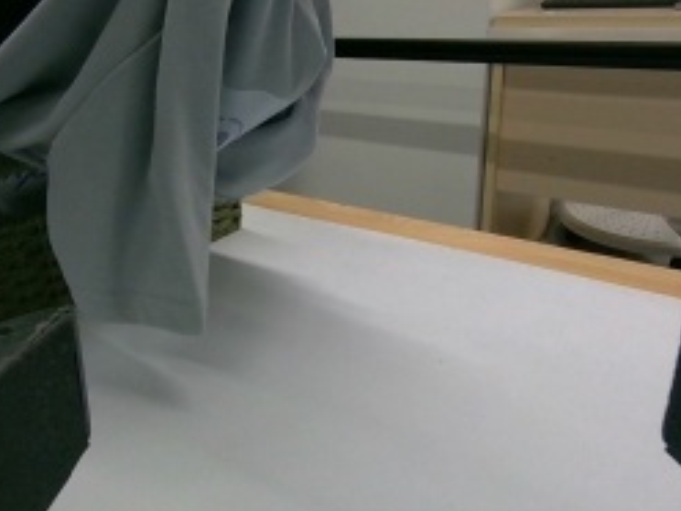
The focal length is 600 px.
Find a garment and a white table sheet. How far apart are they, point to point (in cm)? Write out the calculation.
Garment: pixel (155, 135), depth ~ 28.0 cm
White table sheet: pixel (399, 410), depth ~ 30.6 cm
Offset in the image plane ~ 17.9 cm
Depth offset = 30.6 - 28.0 = 2.6 cm
Straight-line distance = sqrt(offset in the image plane**2 + depth offset**2) = sqrt(17.9**2 + 2.6**2) = 18.1 cm
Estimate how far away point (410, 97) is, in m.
1.571
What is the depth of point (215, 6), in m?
0.261
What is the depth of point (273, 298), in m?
0.423
